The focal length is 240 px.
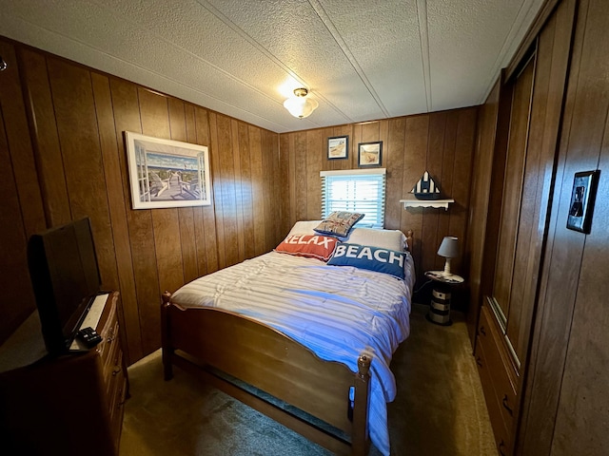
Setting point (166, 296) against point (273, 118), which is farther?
point (273, 118)

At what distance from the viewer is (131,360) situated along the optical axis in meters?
2.10

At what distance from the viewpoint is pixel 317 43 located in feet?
4.95

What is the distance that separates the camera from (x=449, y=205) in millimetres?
2822

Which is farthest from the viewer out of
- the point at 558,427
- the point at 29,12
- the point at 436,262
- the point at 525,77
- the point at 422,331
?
the point at 436,262

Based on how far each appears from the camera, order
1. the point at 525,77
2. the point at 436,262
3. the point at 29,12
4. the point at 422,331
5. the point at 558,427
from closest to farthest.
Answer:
the point at 558,427 < the point at 29,12 < the point at 525,77 < the point at 422,331 < the point at 436,262

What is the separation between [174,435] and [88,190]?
1.75m

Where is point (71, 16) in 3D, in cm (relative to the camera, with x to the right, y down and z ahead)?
(-121, -110, 126)

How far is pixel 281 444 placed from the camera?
139 cm

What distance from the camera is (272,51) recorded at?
63.0 inches

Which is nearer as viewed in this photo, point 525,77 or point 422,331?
point 525,77

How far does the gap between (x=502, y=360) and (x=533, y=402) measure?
1.66 feet

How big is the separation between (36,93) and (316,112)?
2.28 meters

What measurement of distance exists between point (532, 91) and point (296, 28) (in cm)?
135

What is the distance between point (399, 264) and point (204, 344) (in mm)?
1779

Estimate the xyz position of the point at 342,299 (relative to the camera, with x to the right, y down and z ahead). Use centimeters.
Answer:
(26, 50, 169)

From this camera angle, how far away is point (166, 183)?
226 cm

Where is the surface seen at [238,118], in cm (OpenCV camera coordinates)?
(-81, -134, 295)

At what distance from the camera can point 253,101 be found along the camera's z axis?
95.8 inches

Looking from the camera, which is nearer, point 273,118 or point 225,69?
point 225,69

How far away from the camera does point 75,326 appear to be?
4.00 feet

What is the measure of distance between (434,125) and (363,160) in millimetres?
883

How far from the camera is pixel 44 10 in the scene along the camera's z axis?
3.98 ft
